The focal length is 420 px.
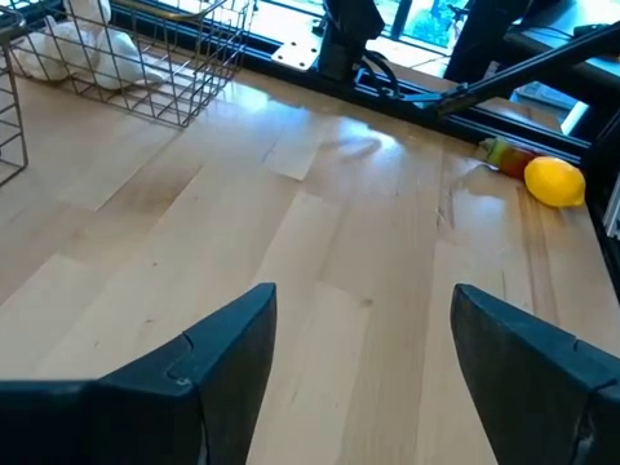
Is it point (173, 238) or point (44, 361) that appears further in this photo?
point (173, 238)

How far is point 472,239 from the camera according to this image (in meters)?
0.408

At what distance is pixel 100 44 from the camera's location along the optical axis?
43.0 cm

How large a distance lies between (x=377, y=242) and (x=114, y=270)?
21.7 cm

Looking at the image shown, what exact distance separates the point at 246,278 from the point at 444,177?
0.891 ft

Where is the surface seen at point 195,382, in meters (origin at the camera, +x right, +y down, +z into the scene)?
(-0.017, 0.022, 0.062)

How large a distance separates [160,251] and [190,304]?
0.179 feet

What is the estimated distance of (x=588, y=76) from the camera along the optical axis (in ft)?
2.167

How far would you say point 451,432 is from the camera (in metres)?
0.268

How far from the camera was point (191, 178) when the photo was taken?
390mm

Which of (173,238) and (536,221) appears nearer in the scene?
(173,238)

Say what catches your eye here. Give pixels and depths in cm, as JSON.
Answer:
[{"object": "chili", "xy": [503, 154], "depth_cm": 49.0}]

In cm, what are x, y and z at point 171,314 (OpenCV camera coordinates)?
(-9.6, 5.7, 29.0)

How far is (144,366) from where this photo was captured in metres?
0.066

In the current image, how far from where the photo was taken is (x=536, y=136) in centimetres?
55.7

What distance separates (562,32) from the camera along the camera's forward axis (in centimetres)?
73.6

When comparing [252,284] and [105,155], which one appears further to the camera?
[105,155]

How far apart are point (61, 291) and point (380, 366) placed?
0.225 m
